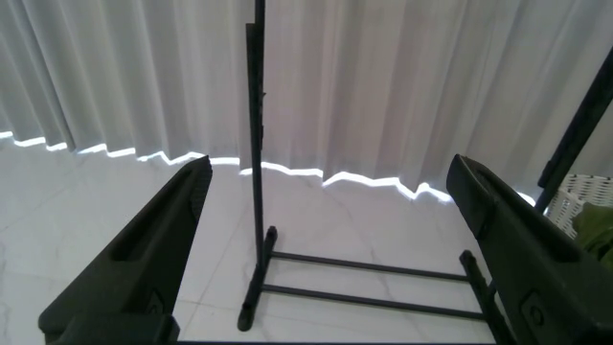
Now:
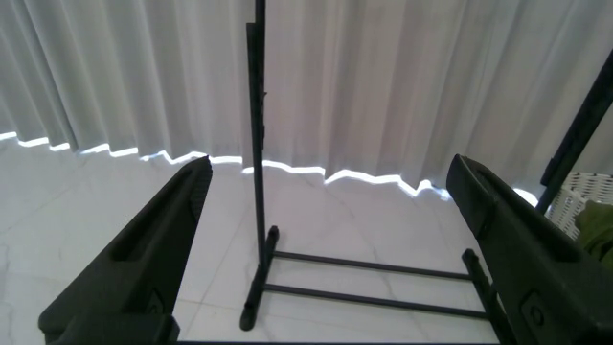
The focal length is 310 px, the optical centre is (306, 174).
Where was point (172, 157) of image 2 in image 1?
[170, 158]
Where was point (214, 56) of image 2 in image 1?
[213, 56]
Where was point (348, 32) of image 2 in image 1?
[347, 33]
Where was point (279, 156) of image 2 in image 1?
[277, 158]
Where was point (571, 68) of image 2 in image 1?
[568, 71]
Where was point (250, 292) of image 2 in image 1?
[248, 293]
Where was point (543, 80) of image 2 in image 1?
[540, 83]
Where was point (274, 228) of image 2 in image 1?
[272, 229]
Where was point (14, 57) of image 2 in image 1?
[12, 56]
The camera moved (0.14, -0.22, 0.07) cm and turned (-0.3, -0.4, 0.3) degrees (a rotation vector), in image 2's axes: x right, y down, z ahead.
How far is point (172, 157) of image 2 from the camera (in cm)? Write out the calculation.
Same point in image 1: (170, 158)
Lens distortion: small
Without the rotation = (170, 158) rotated by (0.3, 0.4, -0.3) degrees = (172, 157)
Shift in x = 172 - 172 = 0 px, too small to triangulate
Depth ≈ 155.9 cm
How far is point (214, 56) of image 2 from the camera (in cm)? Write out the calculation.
Same point in image 1: (213, 56)
Lens distortion: small
Without the rotation = (213, 56) rotated by (0.3, 0.4, -0.3) degrees = (215, 55)
Shift in x = 215 - 214 = 1 px, too small to triangulate
Depth ≈ 132.3 cm
